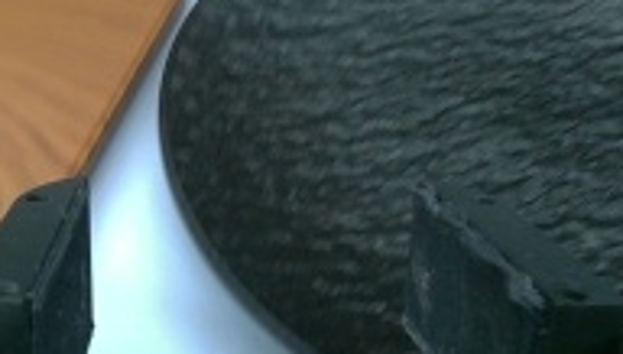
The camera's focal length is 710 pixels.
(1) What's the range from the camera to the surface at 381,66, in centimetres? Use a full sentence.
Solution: From the lens, the surface at 381,66 is about 23.7 centimetres away.
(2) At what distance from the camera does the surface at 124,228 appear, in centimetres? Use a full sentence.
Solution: The surface at 124,228 appears at a camera distance of 20.0 centimetres.
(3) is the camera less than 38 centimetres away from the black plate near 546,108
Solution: yes
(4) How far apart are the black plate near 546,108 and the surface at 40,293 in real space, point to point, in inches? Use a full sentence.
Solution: From the black plate near 546,108 to the surface at 40,293 it is 7.5 inches.
